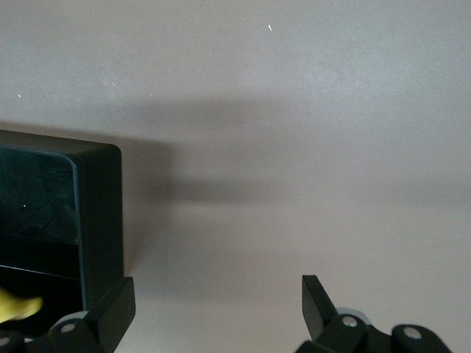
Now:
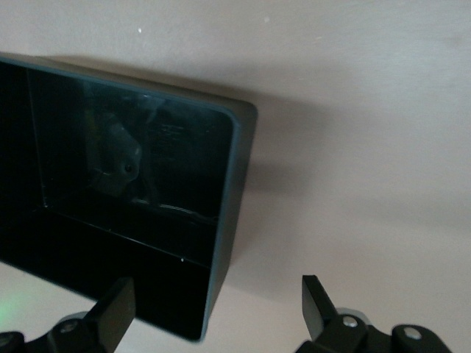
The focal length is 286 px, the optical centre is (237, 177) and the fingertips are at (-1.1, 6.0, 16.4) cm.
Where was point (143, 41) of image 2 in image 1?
[23, 104]
